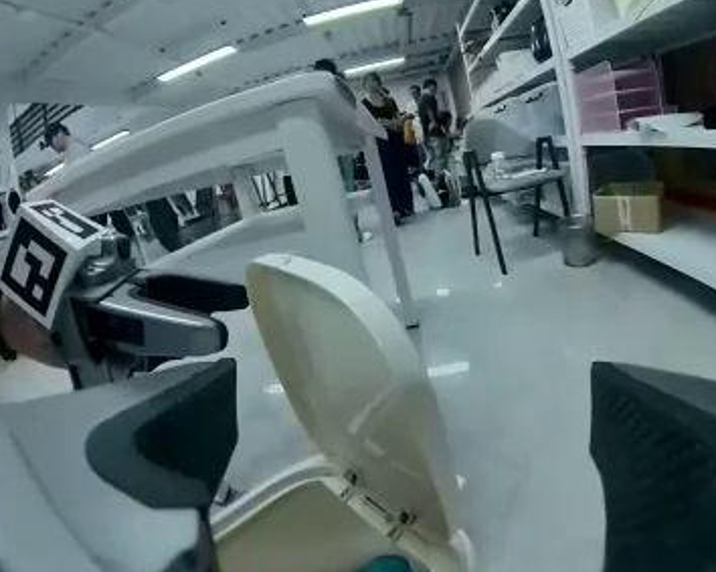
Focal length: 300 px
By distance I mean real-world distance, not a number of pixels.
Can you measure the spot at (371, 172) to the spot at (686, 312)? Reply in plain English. roughly 4.0 feet
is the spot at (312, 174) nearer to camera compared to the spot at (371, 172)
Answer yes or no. Yes
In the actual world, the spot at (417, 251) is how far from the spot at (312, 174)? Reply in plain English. My estimate is 6.1 feet.
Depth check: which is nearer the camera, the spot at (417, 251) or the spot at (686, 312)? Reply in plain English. The spot at (686, 312) is the nearer one.
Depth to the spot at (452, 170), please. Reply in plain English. That's 10.9 feet.
